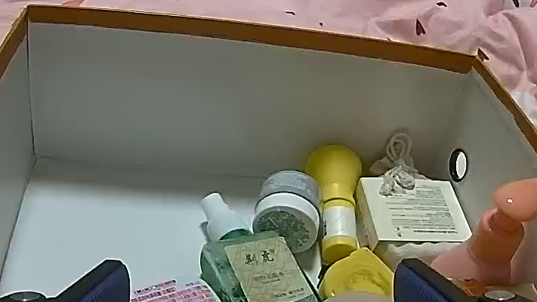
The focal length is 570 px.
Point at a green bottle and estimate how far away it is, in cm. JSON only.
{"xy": [251, 270], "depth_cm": 28.8}
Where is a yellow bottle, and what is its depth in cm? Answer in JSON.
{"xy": [335, 167], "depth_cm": 36.8}
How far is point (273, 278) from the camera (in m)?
0.285
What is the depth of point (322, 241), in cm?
33.6
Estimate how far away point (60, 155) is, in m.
0.370
